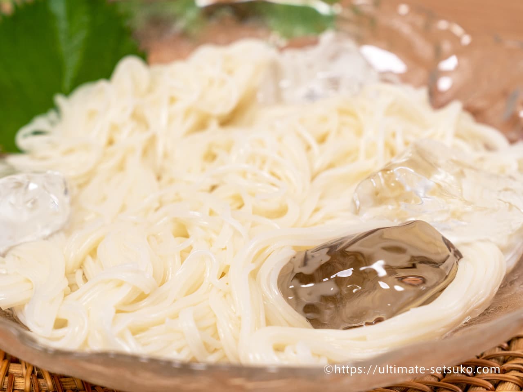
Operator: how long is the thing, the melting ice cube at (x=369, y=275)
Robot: approx. 1.7 in
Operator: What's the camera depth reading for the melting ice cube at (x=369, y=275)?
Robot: approx. 6.3 in
